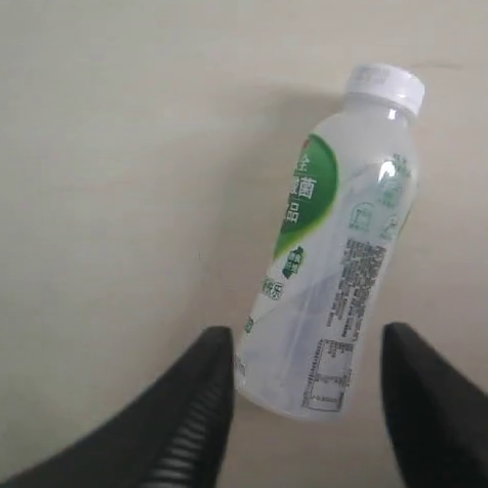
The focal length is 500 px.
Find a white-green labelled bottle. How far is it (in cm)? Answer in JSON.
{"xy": [334, 251], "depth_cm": 23.9}
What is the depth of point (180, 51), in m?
0.34
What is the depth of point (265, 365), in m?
0.24
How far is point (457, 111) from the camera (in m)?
0.31
